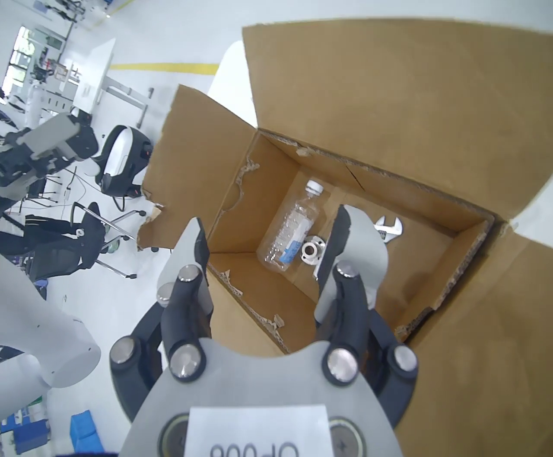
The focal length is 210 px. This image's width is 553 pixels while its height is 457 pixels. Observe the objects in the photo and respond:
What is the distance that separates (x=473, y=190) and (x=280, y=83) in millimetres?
217

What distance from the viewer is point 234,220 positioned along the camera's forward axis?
14.58 inches

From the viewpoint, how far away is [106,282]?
2434 mm

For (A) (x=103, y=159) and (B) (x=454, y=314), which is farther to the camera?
(A) (x=103, y=159)

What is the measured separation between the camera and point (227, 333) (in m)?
0.28

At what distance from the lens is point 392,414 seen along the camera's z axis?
0.06 m

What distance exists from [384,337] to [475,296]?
0.14m

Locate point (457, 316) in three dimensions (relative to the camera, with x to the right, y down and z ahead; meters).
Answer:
(0.155, 0.075, 0.155)

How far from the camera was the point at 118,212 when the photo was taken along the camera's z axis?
7.819 ft

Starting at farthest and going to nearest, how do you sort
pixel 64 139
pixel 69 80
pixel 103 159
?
pixel 69 80 → pixel 103 159 → pixel 64 139

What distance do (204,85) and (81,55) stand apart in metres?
4.57

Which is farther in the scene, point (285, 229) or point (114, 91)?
point (114, 91)

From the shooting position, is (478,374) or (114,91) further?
(114,91)

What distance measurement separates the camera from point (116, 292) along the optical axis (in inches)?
89.24

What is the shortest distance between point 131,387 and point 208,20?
262.1cm

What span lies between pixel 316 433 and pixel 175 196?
300 mm

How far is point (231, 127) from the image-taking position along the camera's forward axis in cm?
29.2

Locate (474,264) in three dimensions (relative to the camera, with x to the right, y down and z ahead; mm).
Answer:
(175, 35, 160)

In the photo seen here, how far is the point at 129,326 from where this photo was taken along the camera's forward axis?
205.1cm

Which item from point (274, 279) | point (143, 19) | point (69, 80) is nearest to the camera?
point (274, 279)

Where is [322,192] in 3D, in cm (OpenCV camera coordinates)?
(10.9, -5.9, 40.1)

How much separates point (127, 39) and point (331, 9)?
11.895 feet

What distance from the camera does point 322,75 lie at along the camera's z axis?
191mm
